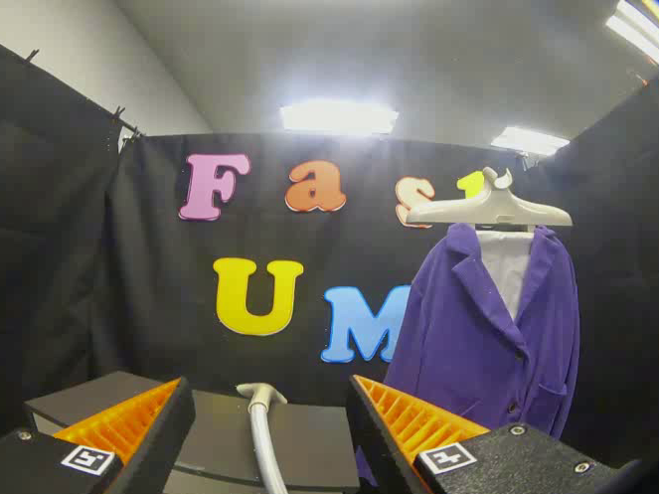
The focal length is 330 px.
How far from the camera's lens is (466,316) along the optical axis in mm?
529

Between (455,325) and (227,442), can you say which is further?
(455,325)

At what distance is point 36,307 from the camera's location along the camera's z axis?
695mm

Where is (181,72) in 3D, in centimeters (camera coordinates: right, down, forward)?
(-118.6, -173.9, 219.7)

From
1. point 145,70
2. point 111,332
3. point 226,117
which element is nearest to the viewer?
point 111,332

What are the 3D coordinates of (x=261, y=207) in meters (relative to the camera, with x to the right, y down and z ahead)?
(-0.253, -0.173, 1.206)

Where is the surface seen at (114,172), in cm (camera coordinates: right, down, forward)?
(-84.5, -35.0, 106.8)

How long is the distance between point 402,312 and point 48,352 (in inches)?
48.21

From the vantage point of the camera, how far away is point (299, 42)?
2.01m

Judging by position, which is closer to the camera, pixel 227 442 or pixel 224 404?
pixel 227 442

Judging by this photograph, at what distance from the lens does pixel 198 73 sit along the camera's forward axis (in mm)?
2260

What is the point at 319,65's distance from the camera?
2.32m

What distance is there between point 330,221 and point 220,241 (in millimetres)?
419

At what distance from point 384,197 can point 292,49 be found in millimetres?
1805

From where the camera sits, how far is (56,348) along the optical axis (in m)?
0.74

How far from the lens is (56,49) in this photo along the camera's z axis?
813 millimetres

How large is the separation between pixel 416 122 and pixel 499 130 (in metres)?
1.01

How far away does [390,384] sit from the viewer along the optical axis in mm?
542

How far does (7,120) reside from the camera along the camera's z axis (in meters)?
0.55

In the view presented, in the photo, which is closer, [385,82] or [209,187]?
[209,187]

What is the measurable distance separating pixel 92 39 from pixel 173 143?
103.8 cm

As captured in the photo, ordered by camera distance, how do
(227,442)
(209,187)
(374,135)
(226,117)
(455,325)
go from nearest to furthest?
(227,442), (455,325), (209,187), (374,135), (226,117)

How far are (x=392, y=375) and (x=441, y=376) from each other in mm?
93
